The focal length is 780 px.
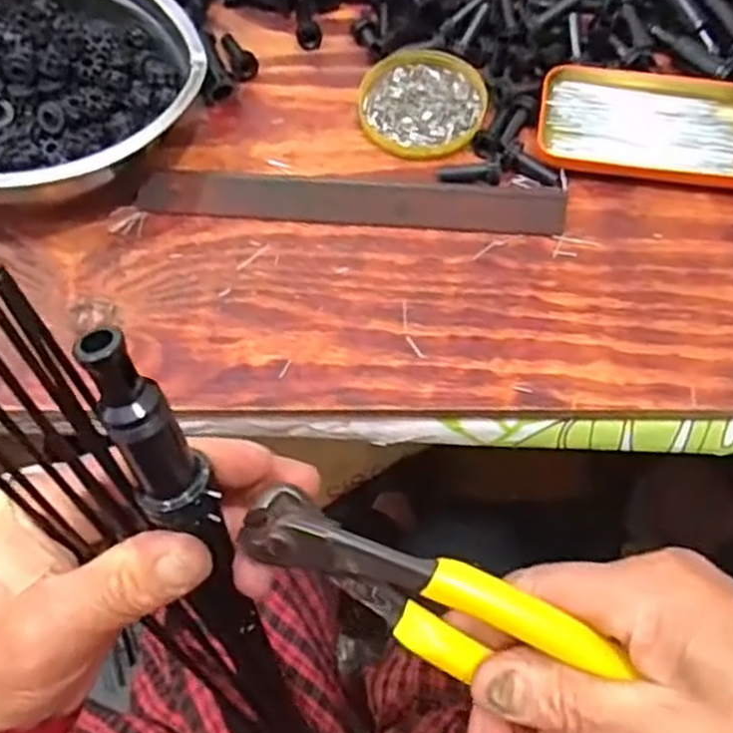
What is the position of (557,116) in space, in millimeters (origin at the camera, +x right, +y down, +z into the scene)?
(127, -167, 520)

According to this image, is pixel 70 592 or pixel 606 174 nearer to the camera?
pixel 70 592

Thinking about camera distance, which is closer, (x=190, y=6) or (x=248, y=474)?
(x=248, y=474)

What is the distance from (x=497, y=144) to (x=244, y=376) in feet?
0.731

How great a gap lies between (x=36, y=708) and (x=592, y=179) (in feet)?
1.403

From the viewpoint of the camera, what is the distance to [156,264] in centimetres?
48.9

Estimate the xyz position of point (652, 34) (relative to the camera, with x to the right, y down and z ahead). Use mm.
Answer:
(199, -230, 542)

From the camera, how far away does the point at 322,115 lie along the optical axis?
1.760 ft

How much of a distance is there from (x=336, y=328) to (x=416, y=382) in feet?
0.192

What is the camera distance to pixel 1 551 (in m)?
0.253

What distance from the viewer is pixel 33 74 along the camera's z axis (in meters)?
0.510

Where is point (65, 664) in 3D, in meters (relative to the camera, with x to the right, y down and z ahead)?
(-0.094, 0.093, 0.243)

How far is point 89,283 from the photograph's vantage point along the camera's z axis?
0.482 meters

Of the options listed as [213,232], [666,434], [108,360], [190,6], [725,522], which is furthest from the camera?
[725,522]

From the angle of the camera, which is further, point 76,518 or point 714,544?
point 714,544

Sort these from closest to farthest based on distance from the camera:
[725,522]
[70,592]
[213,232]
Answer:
[70,592], [213,232], [725,522]

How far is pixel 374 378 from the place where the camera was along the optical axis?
0.448 meters

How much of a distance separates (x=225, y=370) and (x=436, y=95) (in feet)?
0.799

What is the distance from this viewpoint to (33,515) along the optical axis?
250mm

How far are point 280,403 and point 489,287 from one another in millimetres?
143

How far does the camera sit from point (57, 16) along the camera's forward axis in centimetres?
52.7

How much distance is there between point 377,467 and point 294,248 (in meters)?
0.705

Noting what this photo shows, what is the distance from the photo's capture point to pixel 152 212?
50.6 cm
